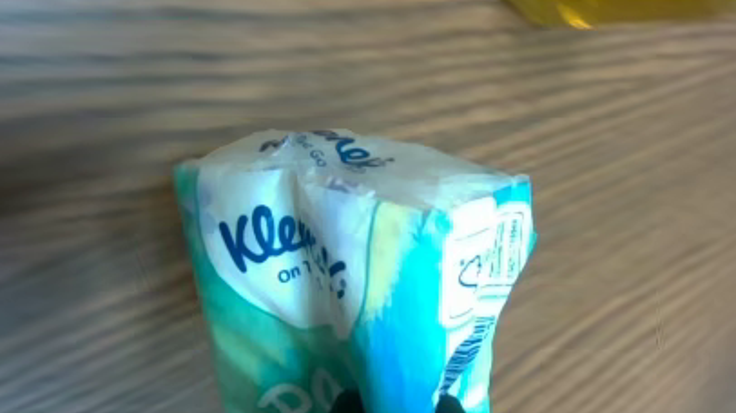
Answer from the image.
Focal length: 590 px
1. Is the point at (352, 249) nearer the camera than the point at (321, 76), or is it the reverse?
The point at (352, 249).
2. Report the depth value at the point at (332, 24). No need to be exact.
~0.16 metres.
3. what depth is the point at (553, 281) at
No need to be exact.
~0.23 metres.
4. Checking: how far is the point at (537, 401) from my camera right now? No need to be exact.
~0.23 metres.
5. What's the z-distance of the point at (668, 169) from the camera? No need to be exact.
~0.26 metres.
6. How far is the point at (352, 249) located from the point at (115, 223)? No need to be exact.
~0.08 metres.
